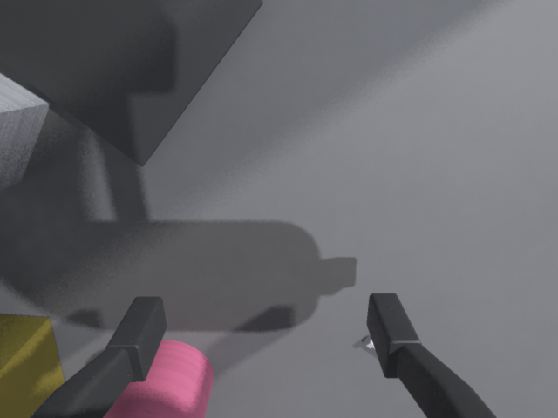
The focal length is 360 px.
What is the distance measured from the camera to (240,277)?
0.566 ft

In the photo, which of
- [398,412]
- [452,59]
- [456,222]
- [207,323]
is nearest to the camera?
[452,59]

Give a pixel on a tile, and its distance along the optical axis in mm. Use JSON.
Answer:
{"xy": [121, 59], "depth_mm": 133}

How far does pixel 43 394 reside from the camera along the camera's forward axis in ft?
0.601

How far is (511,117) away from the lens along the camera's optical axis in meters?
0.140

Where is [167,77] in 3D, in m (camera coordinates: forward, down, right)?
(0.135, -0.049, -0.042)

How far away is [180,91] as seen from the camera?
137 millimetres

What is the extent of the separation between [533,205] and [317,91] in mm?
105

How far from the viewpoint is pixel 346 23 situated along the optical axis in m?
0.129

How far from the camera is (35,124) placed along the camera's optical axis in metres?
0.142

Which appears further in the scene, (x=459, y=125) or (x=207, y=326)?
(x=207, y=326)

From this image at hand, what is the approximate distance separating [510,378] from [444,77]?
16.3cm

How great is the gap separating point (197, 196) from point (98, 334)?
9.8cm

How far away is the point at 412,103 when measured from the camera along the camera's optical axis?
139mm

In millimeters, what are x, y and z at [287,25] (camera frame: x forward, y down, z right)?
(130, -66, 3)

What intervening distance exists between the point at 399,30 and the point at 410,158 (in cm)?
4.9

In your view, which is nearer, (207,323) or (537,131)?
(537,131)

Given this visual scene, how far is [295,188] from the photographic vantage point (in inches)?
6.07
